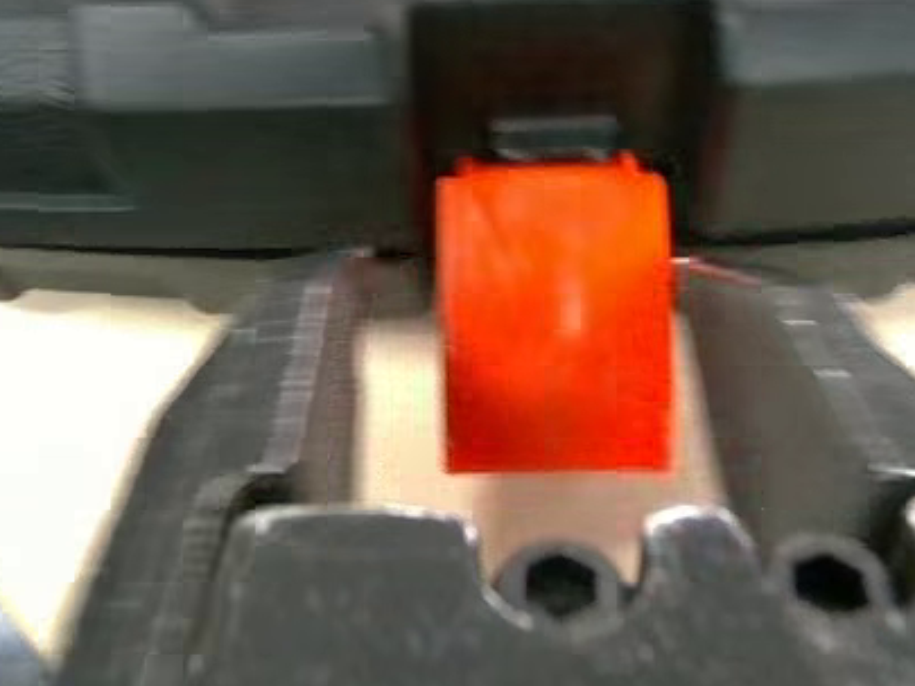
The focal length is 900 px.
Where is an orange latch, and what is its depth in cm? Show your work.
Location: (559, 308)
Endpoints: (551, 163), (560, 472)
Apparent size = sqrt((560 - 551)^2 + (472 - 163)^2) = 309 px
Actual size ≈ 3.7 cm
Depth = focal length * actual size / apparent size = 900 * 3.7 / 309 = 10.8 cm
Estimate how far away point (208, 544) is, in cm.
6.4
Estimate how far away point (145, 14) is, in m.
0.10
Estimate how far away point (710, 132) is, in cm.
10.2
